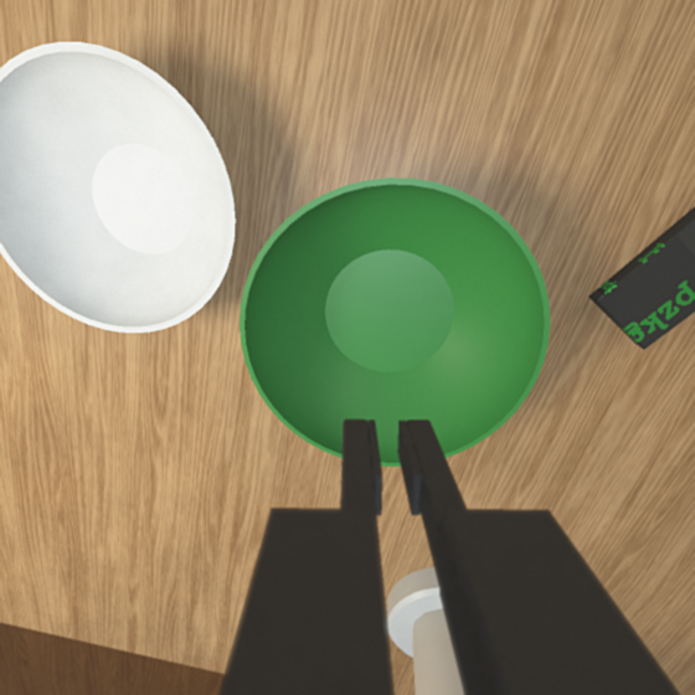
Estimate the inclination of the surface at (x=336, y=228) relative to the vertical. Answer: 42°.
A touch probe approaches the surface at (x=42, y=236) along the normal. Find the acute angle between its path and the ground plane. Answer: 43°.
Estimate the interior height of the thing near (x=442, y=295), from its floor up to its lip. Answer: 4.3 cm.
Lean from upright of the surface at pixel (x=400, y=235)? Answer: 49°.
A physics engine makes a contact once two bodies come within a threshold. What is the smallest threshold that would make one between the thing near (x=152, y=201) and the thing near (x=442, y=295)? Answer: 1.4 cm.
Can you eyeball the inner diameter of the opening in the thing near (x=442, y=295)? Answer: 14.0 cm.
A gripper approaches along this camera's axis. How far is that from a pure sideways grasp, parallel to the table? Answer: 66°.
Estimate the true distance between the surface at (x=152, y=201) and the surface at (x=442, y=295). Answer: 16.6 cm.
